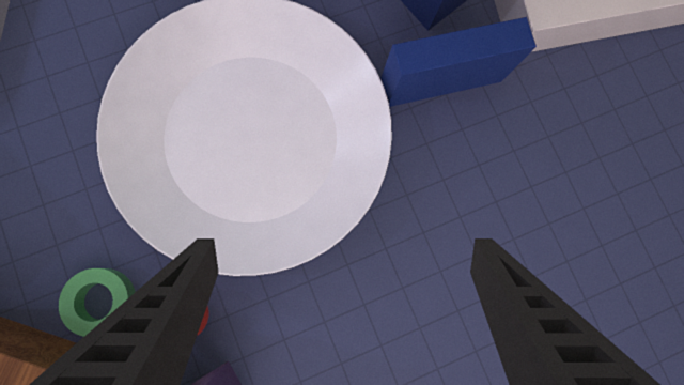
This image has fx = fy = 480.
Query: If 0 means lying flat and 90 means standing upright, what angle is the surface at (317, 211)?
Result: 31 degrees
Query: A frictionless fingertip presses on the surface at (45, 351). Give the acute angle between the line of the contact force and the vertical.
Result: 90 degrees
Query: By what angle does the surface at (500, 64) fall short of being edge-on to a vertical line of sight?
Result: 0 degrees
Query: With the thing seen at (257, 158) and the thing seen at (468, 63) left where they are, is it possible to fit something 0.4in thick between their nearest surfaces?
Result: no
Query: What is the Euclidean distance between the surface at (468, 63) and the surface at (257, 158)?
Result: 8.1in
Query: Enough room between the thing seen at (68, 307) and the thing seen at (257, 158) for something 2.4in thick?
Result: no
